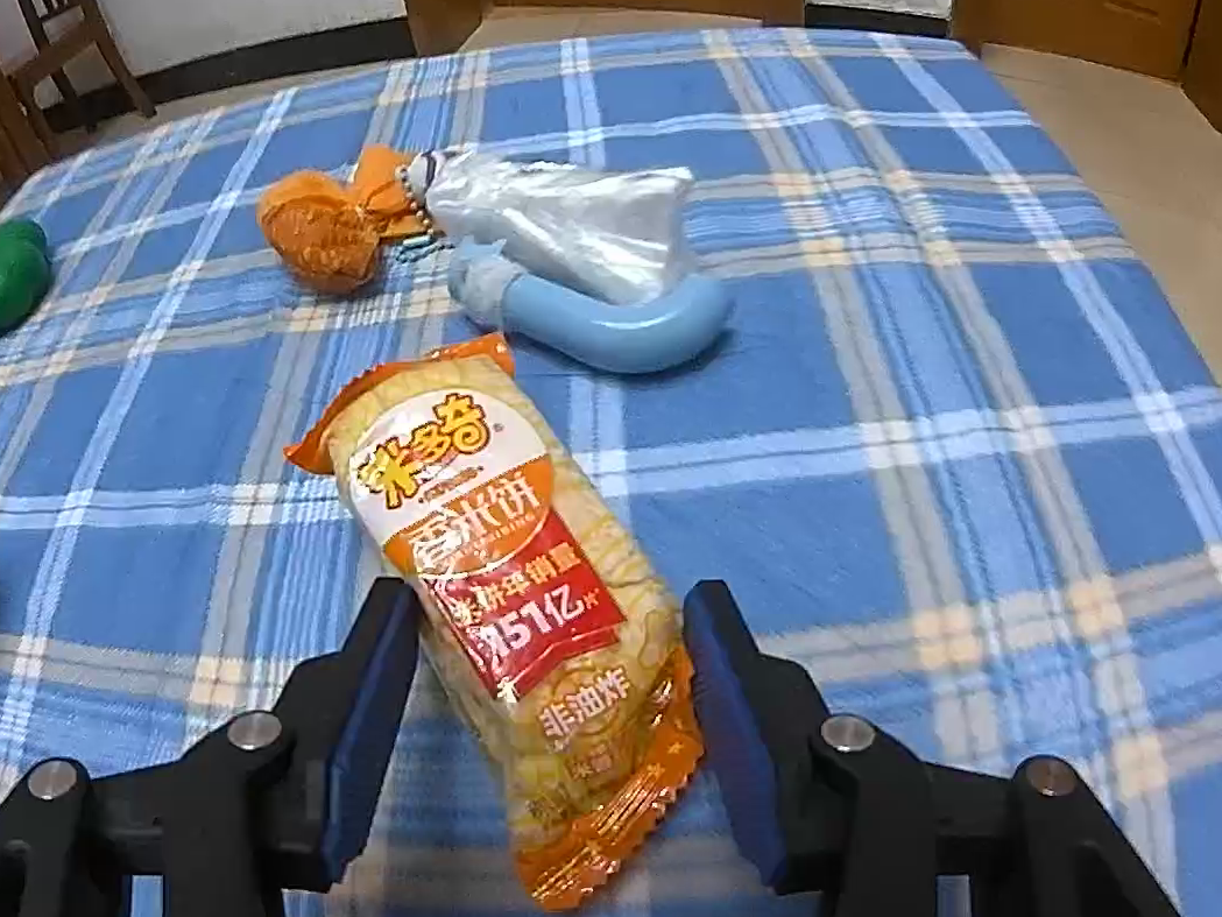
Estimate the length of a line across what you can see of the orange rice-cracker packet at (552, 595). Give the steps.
Physical size: about 3.9 cm
Edges: (433, 661), (639, 547)
Size in the image = sqrt((639 - 433)^2 + (661 - 547)^2) = 235 px
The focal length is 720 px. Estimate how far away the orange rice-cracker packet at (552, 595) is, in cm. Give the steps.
Distance from the camera = focal length * physical size / size in the image = 720 * 3.9 / 235 = 11.9 cm
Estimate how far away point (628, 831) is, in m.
0.10
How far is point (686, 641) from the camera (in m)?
0.11
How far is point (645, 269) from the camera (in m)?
0.17
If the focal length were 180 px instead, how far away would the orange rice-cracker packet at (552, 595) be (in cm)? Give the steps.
Distance from the camera = focal length * physical size / size in the image = 180 * 3.9 / 235 = 3.0 cm
